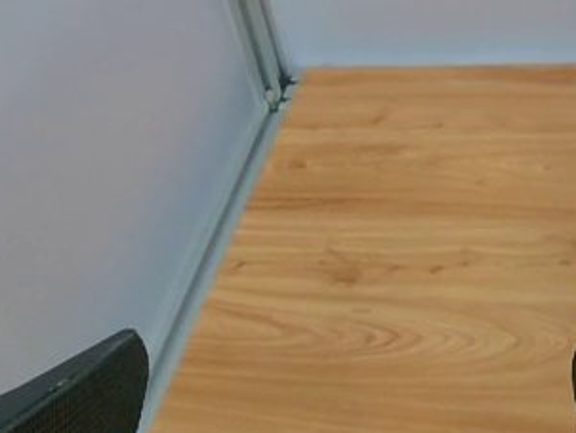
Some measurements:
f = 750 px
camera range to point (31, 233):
0.49 m
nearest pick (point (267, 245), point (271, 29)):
point (267, 245)
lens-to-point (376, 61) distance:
0.79 m
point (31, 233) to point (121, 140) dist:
0.12 m
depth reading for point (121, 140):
0.58 m
